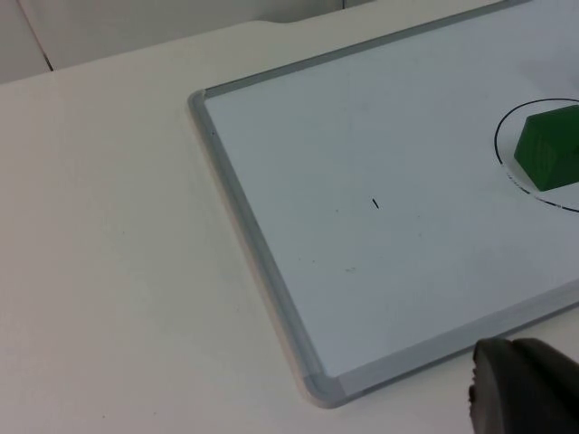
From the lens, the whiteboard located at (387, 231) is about 47.8 centimetres away.
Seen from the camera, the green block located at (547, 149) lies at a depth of 47.1 centimetres.
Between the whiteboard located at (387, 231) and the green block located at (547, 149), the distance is 15.0 centimetres.
